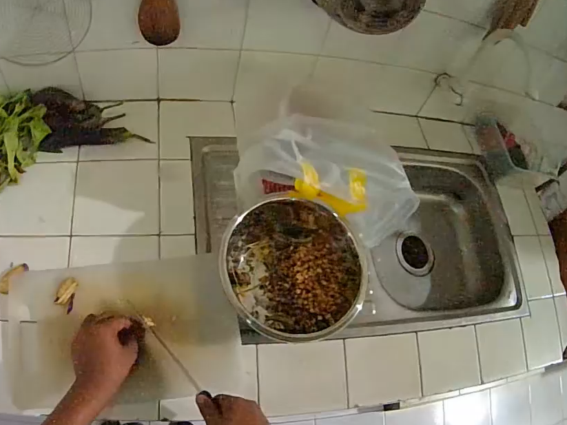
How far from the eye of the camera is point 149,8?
603mm

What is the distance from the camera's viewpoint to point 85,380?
468 millimetres

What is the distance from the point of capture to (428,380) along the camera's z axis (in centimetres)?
72.0

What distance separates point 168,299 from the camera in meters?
0.631

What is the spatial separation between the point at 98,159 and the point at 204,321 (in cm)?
35.9

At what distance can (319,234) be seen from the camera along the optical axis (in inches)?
29.24

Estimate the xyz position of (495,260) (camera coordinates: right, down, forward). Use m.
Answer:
(0.506, 0.096, 0.901)

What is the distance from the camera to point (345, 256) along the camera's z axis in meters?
0.741

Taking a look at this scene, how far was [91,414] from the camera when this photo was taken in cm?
44.0

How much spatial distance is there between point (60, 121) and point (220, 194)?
0.336 metres

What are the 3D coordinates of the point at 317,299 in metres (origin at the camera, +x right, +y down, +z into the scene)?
(0.058, 0.136, 0.679)

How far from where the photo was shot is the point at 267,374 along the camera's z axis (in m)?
1.435

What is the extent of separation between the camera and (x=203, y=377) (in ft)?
1.923

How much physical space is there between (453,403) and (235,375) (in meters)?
1.323

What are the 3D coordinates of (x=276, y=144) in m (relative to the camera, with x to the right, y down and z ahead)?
(-0.008, -0.101, 0.634)

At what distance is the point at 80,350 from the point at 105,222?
24.0cm
